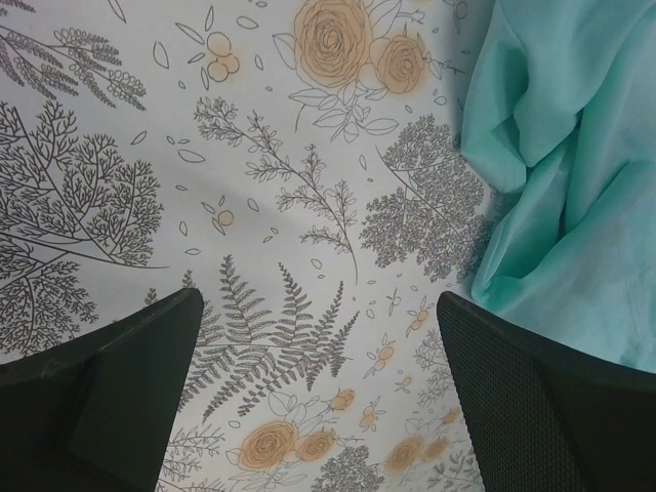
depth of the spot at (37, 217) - 149 mm.
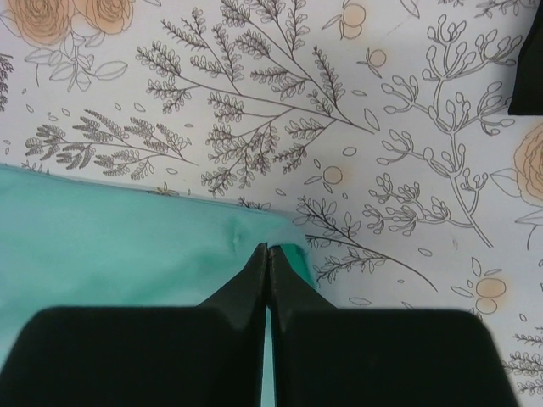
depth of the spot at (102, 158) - 189 mm.
